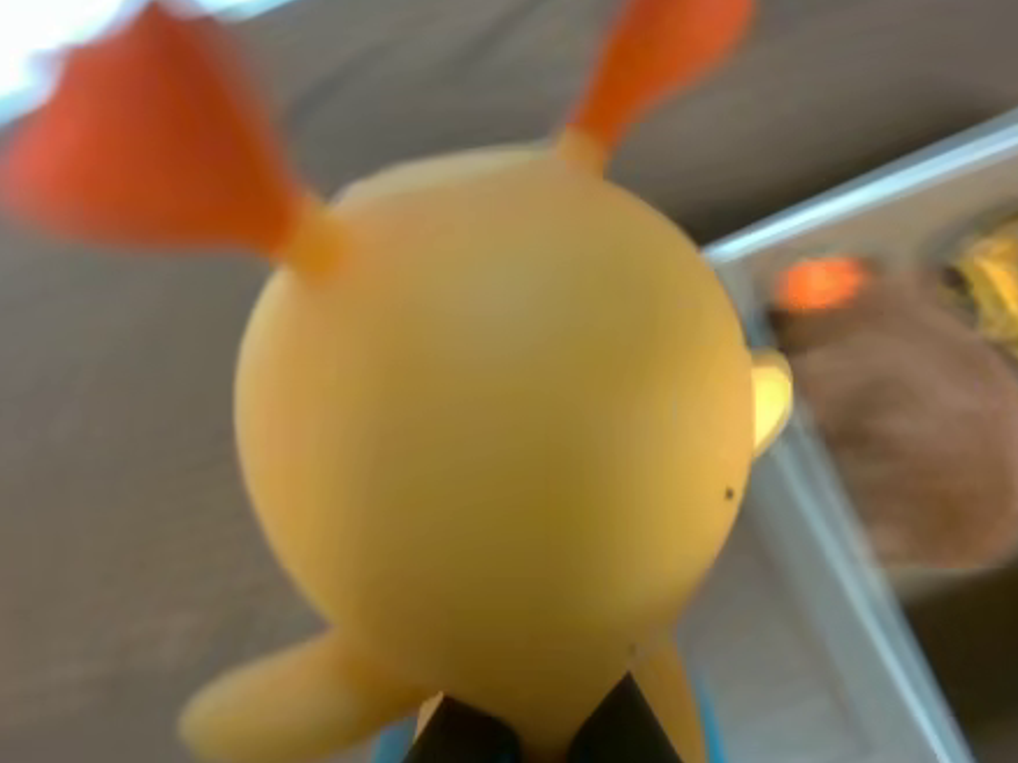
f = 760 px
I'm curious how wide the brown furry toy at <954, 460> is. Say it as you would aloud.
Three inches
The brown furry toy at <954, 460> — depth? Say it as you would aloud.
Ten inches
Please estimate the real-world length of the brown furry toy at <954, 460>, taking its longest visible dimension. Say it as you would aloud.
Five inches
